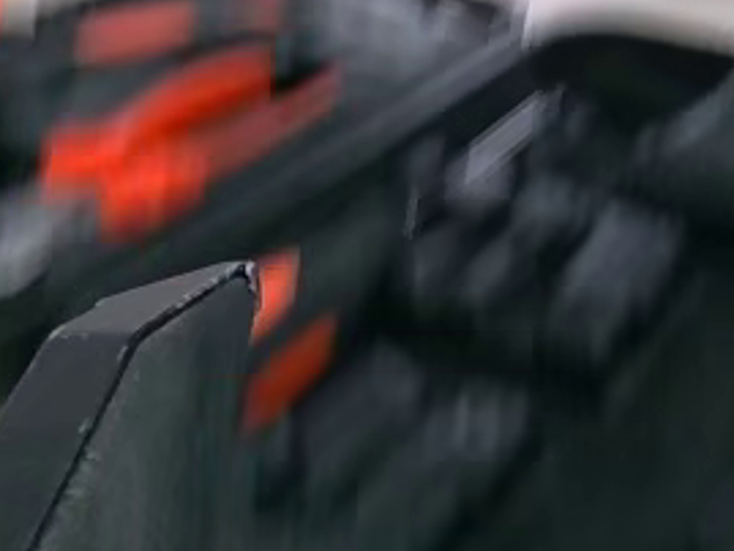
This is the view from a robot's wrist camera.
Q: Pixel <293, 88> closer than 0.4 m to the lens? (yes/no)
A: Yes
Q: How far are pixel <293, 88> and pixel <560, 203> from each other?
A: About 0.090 m
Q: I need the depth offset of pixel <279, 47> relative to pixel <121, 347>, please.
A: About 0.251 m
